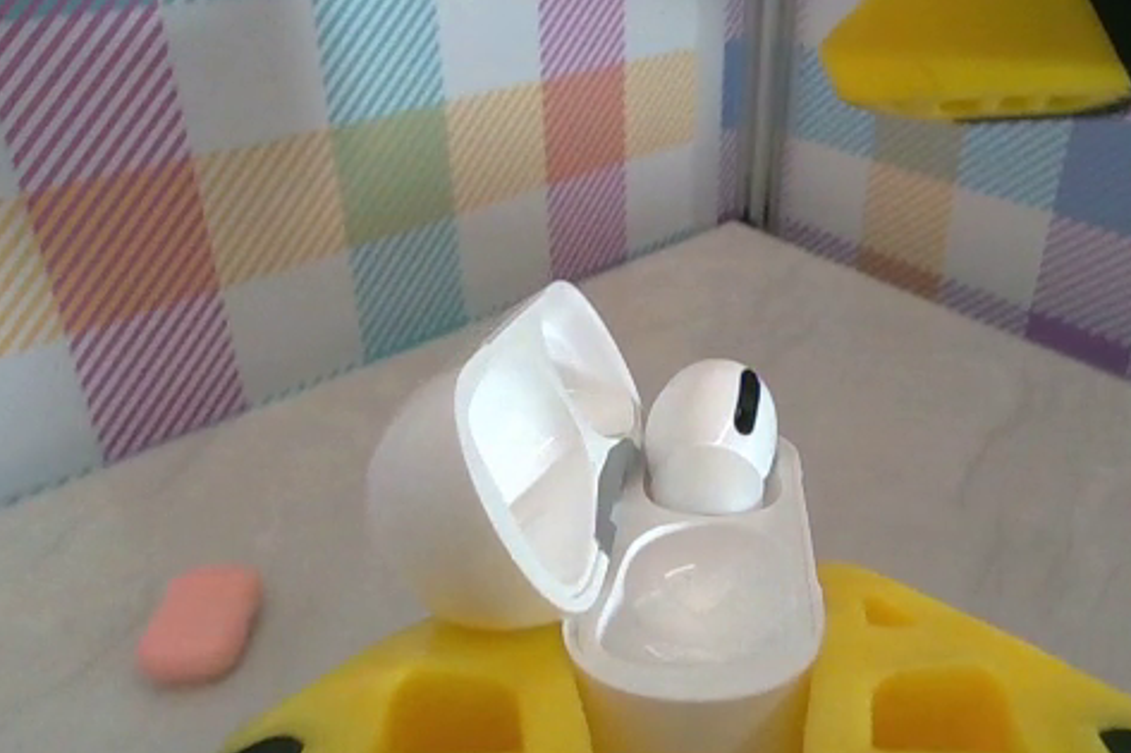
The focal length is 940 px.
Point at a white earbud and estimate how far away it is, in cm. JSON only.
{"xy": [711, 429], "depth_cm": 9.8}
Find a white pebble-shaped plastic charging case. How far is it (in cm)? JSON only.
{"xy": [694, 637], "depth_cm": 7.4}
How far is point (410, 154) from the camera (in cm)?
66.2
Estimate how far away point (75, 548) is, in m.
0.489
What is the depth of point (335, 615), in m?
0.457
